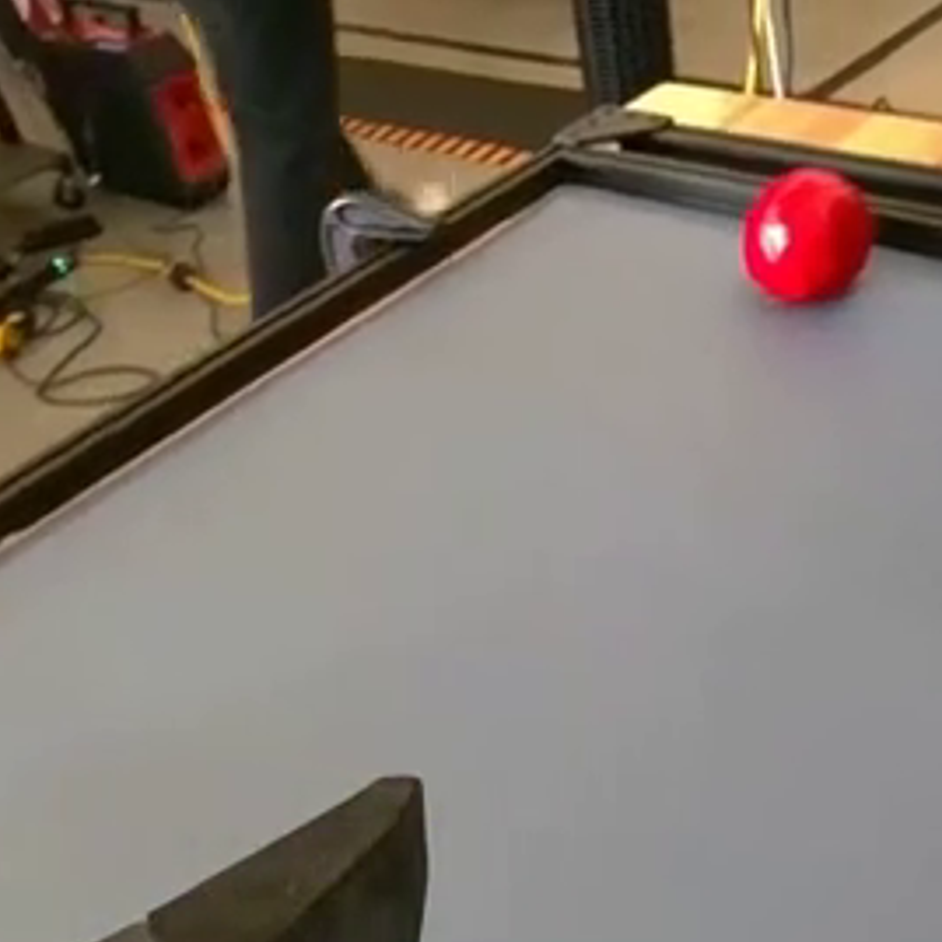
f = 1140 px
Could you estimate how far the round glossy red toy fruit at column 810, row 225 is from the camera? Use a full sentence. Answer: Along the camera's viewing axis, the round glossy red toy fruit at column 810, row 225 is 59.3 centimetres out.
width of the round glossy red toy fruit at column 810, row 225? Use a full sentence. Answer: To grasp the round glossy red toy fruit at column 810, row 225, the gripper must open about 6.9 centimetres.
